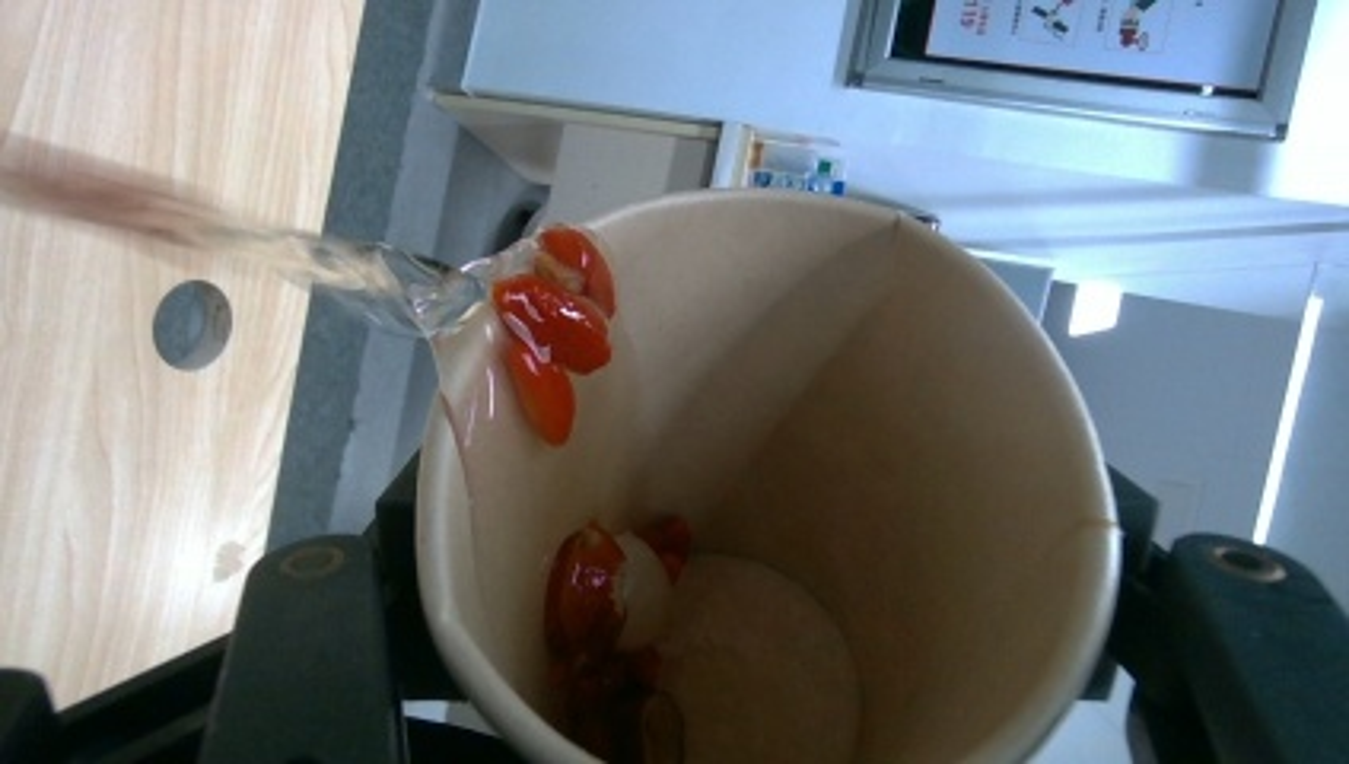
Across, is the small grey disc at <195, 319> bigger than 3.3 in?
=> Nope
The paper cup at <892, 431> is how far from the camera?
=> About 4.4 in
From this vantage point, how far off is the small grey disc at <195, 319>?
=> About 14.6 in
